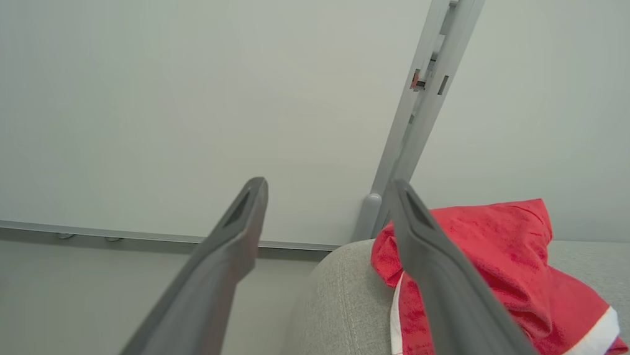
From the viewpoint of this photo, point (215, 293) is 0.071m away.
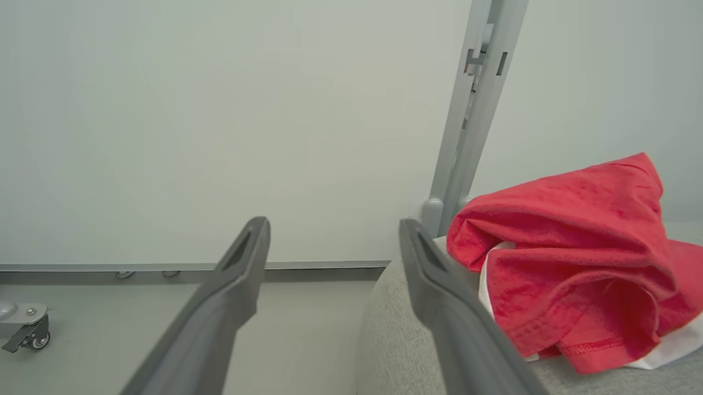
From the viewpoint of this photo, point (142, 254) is 0.625m away.
